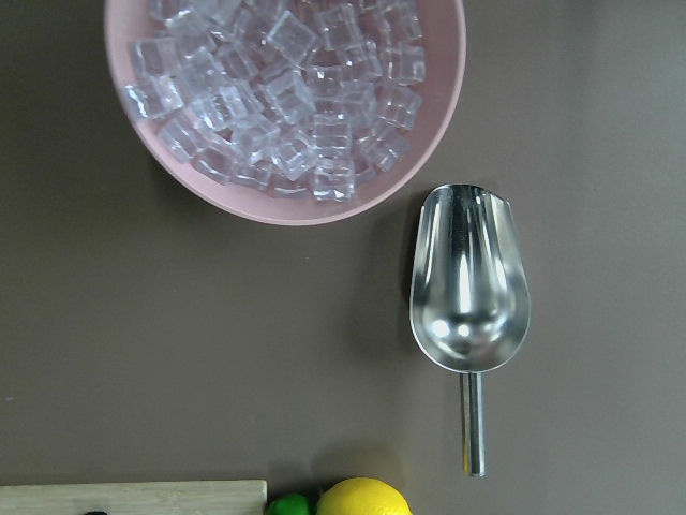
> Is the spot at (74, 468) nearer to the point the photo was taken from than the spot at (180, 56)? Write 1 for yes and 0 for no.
0
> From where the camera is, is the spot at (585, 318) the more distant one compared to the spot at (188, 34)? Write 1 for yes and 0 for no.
1
